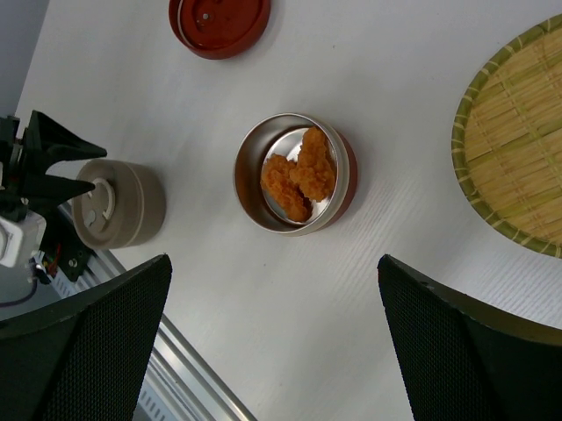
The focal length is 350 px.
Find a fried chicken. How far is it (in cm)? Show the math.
Position in the image: (277, 184)
Opposite edges: (267, 161), (310, 212)
Size in the image = sqrt((310 - 267)^2 + (212 - 161)^2) = 67 px
Real size: about 6.7 cm
Depth = focal length * real size / size in the image = 350 * 6.7 / 67 = 35.0 cm
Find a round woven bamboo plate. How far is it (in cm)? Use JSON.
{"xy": [506, 145], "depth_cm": 26.7}
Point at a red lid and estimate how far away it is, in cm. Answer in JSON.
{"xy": [217, 30], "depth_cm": 38.5}
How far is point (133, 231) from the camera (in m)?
0.424
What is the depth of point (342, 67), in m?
0.340
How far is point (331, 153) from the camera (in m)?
0.319
